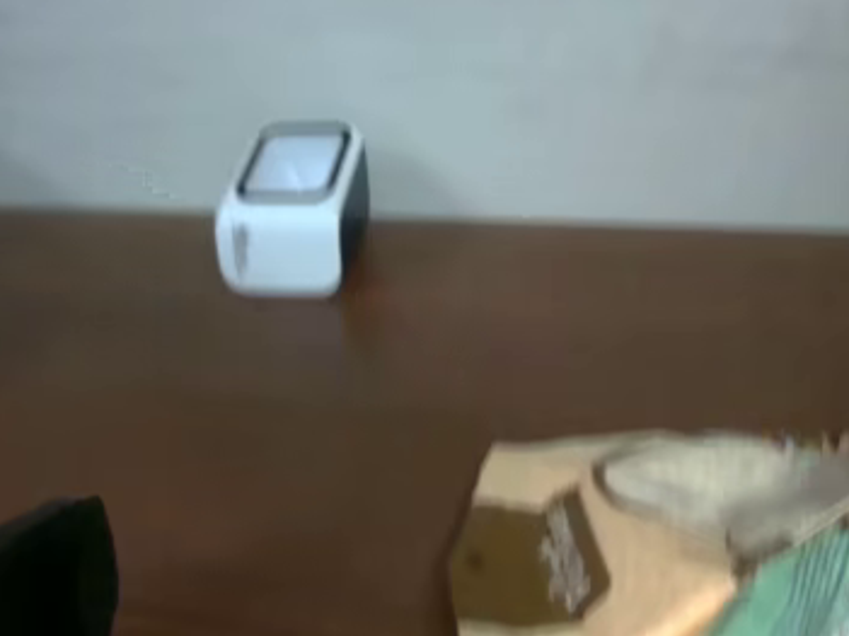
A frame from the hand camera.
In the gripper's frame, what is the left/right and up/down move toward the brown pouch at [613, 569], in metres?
You'd move 0.047 m right and 0.154 m down.
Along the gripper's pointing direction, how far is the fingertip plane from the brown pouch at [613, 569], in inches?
The brown pouch at [613, 569] is 5.7 in ahead.
